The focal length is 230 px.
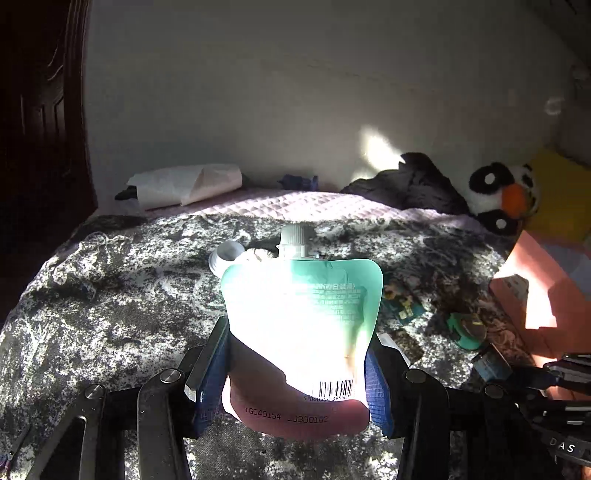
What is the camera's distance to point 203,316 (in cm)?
29.7

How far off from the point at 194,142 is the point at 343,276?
27.01 inches

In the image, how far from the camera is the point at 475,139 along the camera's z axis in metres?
0.658

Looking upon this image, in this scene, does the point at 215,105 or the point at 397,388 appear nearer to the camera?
the point at 397,388

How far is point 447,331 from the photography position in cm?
30.8

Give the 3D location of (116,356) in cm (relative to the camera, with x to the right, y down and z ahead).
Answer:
(-20.6, 12.7, 22.0)

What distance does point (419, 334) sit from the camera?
30.3cm

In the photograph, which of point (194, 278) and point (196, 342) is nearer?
point (196, 342)

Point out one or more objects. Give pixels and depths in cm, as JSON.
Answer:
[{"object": "soft spout pouch", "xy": [301, 332], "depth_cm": 9.2}, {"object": "plush penguin", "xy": [502, 199], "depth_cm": 56.1}, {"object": "white roll", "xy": [185, 184], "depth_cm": 50.2}]

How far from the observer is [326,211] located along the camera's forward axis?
22.75 inches

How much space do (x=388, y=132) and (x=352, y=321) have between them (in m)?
0.710

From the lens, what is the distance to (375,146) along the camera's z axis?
67.5 centimetres

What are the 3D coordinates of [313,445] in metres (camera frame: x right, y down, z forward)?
(0.016, 0.187, 0.187)

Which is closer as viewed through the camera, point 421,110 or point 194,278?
point 194,278

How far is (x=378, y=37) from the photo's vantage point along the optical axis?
489 mm

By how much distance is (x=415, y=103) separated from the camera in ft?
1.969

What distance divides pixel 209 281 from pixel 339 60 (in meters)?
0.616

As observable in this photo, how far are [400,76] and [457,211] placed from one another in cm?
42.0
